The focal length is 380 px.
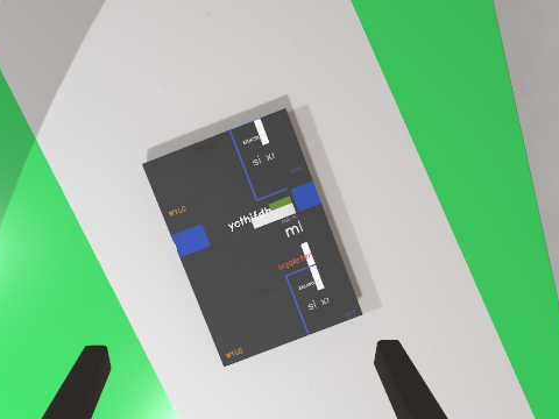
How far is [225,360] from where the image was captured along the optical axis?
0.318 m

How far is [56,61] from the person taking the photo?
0.994 ft

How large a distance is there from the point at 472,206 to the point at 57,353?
0.383 m

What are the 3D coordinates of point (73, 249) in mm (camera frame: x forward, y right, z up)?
(315, -177, -35)

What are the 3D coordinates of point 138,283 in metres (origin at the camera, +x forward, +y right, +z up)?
(0.321, -0.123, -0.064)

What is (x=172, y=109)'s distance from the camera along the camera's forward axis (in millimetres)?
314

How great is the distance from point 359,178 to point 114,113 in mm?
214

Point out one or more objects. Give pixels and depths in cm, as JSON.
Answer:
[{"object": "book", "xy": [253, 238], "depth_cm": 31.3}]

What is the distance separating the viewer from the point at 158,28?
0.308 meters

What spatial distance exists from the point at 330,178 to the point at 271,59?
11.1 cm

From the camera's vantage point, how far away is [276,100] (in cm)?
32.1

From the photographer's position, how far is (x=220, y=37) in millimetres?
313

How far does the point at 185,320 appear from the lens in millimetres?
327

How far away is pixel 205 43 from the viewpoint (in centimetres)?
31.2

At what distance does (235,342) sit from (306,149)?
6.85 inches
